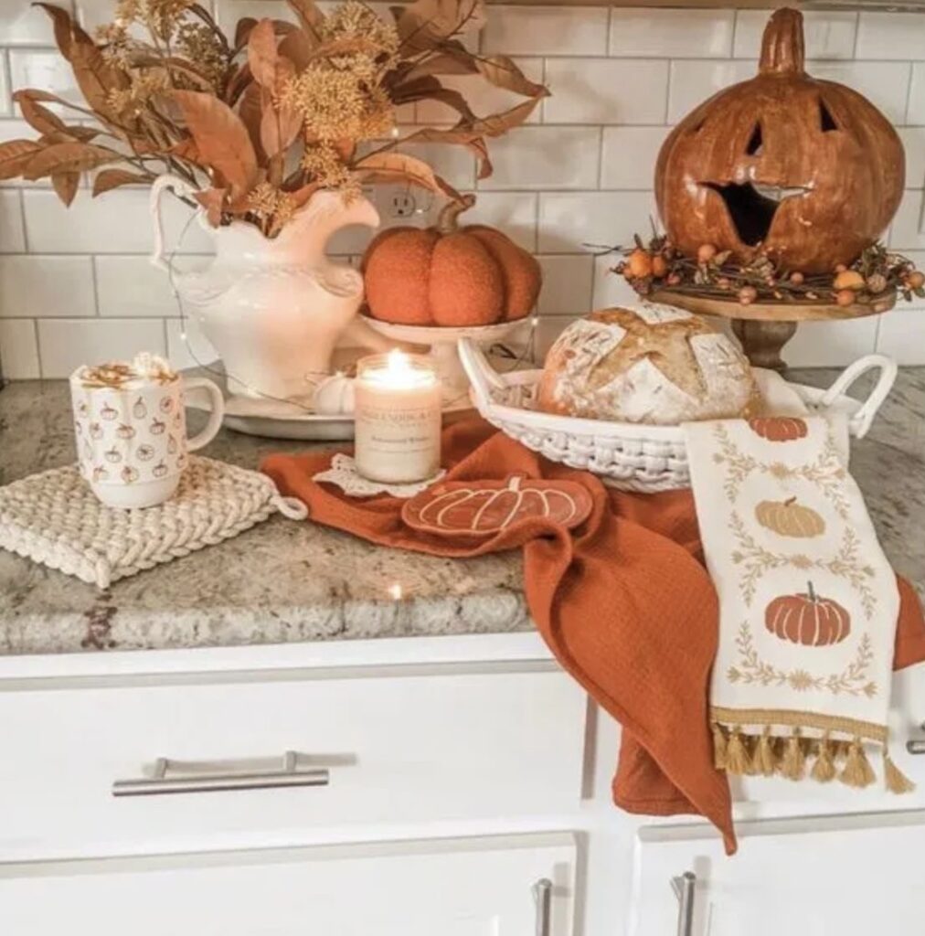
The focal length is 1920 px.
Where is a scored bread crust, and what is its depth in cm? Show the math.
Position in the image: (646, 368)
Endpoints: (545, 365), (750, 373)
Apparent size = √((750 − 545)² + (373 − 365)²) = 205 px
True size ≈ 20.0 cm
Distance = focal length × true size / apparent size = 1920 × 20.0 / 205 = 187.3 cm
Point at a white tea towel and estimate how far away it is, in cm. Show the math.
Position in the image: (794, 600)
Endpoints: (766, 419), (822, 778)
Apparent size = √((822 − 766)² + (778 − 419)²) = 363 px
True size ≈ 32.0 cm
Distance = focal length × true size / apparent size = 1920 × 32.0 / 363 = 169.3 cm
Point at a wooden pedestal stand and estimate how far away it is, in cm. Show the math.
Position in the image: (770, 319)
Endpoints: (653, 301), (891, 308)
Apparent size = √((891 − 653)² + (308 − 301)²) = 238 px
True size ≈ 25.9 cm
Distance = focal length × true size / apparent size = 1920 × 25.9 / 238 = 208.9 cm
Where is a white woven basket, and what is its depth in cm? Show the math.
Position in the image: (627, 439)
Endpoints: (493, 424), (875, 413)
Apparent size = √((875 − 493)² + (424 − 413)²) = 382 px
True size ≈ 36.9 cm
Distance = focal length × true size / apparent size = 1920 × 36.9 / 382 = 185.5 cm
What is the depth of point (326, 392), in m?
2.056
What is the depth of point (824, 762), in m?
1.683
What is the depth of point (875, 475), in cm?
197.8
